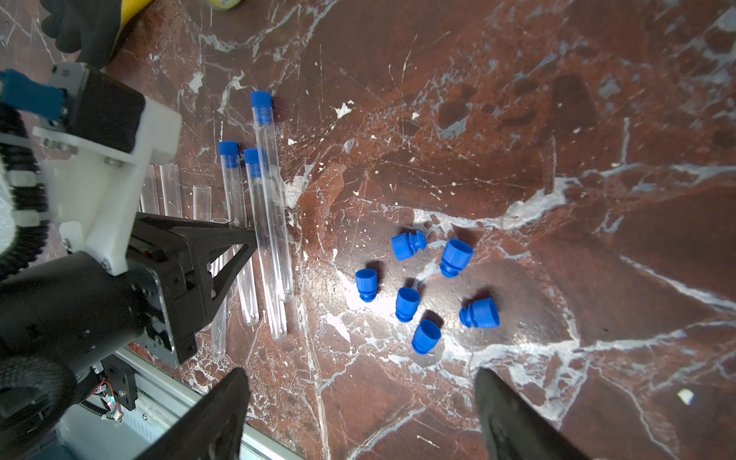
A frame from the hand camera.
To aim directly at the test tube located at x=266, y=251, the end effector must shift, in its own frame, down.
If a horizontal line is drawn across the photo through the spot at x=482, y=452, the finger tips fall above it.
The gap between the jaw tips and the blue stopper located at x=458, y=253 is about 3.6 inches.
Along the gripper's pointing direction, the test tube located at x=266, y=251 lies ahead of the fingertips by 5.4 inches.
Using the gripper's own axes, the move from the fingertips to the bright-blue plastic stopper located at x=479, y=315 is 2.8 inches to the right, 0.9 inches down and 2.2 inches forward.
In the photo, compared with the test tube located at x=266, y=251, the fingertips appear lower.
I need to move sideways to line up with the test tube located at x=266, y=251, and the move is 3.3 inches to the left.
